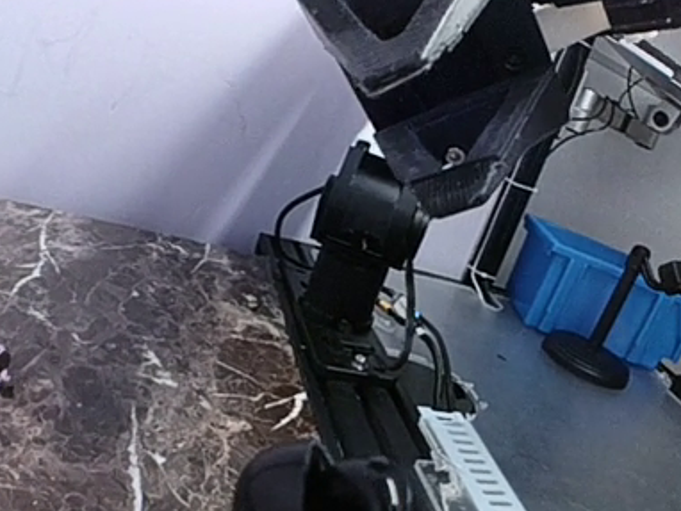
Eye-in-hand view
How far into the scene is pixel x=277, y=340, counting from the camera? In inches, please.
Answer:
19.0 inches
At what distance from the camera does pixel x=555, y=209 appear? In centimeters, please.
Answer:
98.1 centimeters
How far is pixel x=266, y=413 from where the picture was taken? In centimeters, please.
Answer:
38.2 centimeters
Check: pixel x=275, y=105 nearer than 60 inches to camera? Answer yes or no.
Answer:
yes
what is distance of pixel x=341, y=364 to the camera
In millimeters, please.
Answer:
459 millimeters
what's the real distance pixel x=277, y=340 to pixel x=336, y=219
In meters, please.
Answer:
0.106 meters
